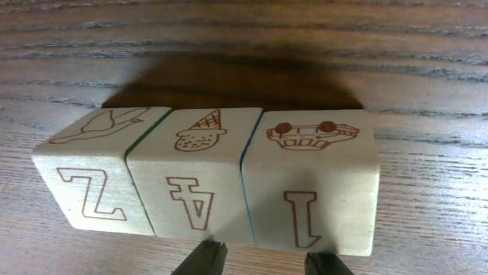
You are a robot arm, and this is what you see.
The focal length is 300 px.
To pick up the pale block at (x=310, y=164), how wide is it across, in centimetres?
3.0 cm

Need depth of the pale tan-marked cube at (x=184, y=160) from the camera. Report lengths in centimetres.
7.1 cm

